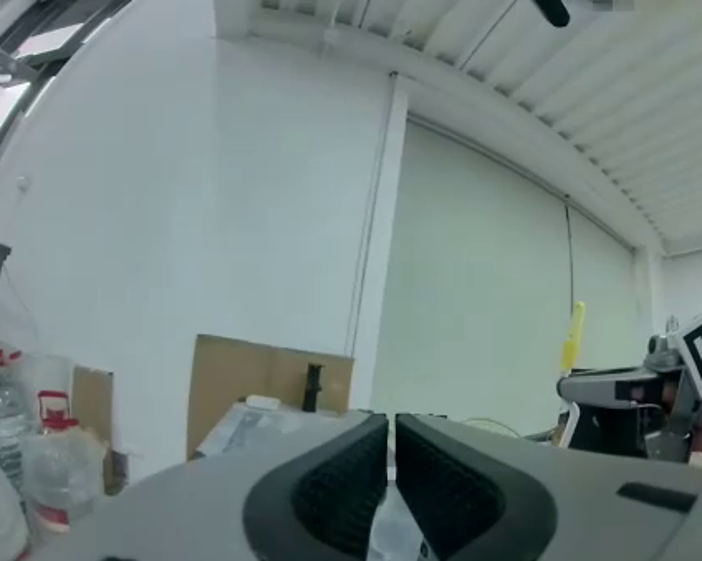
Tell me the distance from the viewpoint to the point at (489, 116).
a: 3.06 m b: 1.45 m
b: 1.45 m
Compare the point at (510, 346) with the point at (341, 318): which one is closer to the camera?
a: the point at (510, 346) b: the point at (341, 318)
b: the point at (341, 318)
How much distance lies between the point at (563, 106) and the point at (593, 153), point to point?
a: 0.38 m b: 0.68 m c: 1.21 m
b: 0.68 m
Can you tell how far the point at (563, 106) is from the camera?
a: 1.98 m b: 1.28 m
b: 1.28 m
